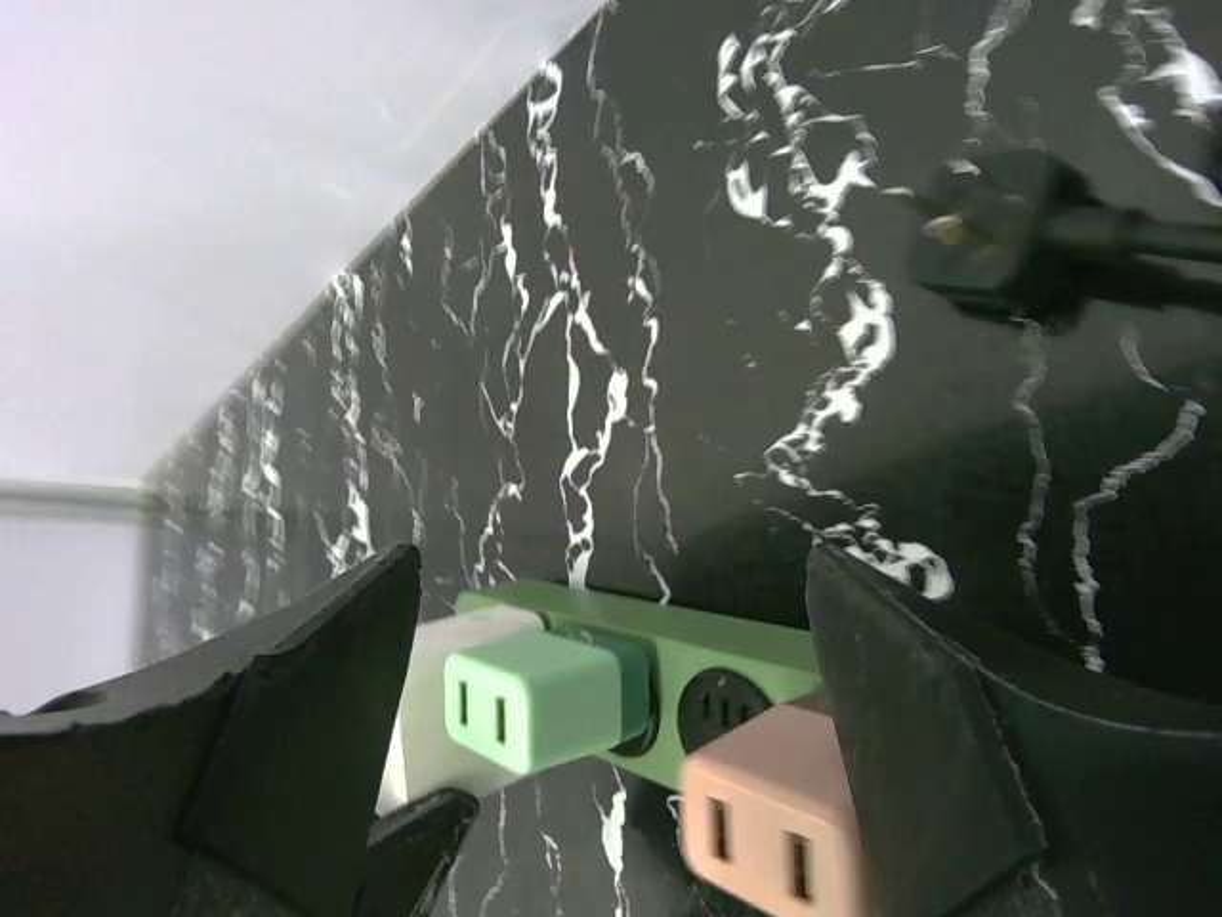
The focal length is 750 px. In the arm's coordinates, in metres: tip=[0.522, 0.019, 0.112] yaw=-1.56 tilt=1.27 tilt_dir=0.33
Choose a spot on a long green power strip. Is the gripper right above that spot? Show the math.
Long green power strip: at (690, 640)
Where the gripper would land: (855, 593)
Error right in the picture ~ -0.034 m
Error up in the picture ~ -0.013 m
Picture right, in the arm's axes = (cos(yaw), sin(yaw)) = (cos(-1.56), sin(-1.56)) = (0.011, -1.000)
Picture up, in the arm's axes = (-sin(yaw), cos(yaw)) = (1.000, 0.011)
Move = error right * picture right + error up * picture up = -0.034 * (0.011, -1.000) + (-0.013) * (1.000, 0.011) = (-0.013, 0.034) m
Goal = tip + move = (0.522, 0.019) + (-0.013, 0.034) = (0.509, 0.053) m
Distance to move = sqrt((-0.013)**2 + 0.034**2) = 0.036 m
Lined up (within 0.02 m)? 0.036 >= 0.02, so no
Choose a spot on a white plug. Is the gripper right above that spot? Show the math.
White plug: at (426, 763)
Where the gripper would land: (855, 593)
Error right in the picture ~ -0.097 m
Error up in the picture ~ -0.047 m
Picture right, in the arm's axes = (cos(yaw), sin(yaw)) = (cos(-1.56), sin(-1.56)) = (0.011, -1.000)
Picture up, in the arm's axes = (-sin(yaw), cos(yaw)) = (1.000, 0.011)
Move = error right * picture right + error up * picture up = -0.097 * (0.011, -1.000) + (-0.047) * (1.000, 0.011) = (-0.048, 0.096) m
Goal = tip + move = (0.522, 0.019) + (-0.048, 0.096) = (0.474, 0.115) m
Distance to move = sqrt((-0.048)**2 + 0.096**2) = 0.107 m
Lined up (within 0.02 m)? 0.107 >= 0.02, so no
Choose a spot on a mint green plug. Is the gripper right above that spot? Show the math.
Mint green plug: at (537, 702)
Where the gripper would land: (855, 593)
Error right in the picture ~ -0.046 m
Error up in the picture ~ -0.029 m
Picture right, in the arm's axes = (cos(yaw), sin(yaw)) = (cos(-1.56), sin(-1.56)) = (0.011, -1.000)
Picture up, in the arm's axes = (-sin(yaw), cos(yaw)) = (1.000, 0.011)
Move = error right * picture right + error up * picture up = -0.046 * (0.011, -1.000) + (-0.029) * (1.000, 0.011) = (-0.030, 0.046) m
Goal = tip + move = (0.522, 0.019) + (-0.030, 0.046) = (0.492, 0.065) m
Distance to move = sqrt((-0.030)**2 + 0.046**2) = 0.055 m
Lined up (within 0.02 m)? 0.055 >= 0.02, so no
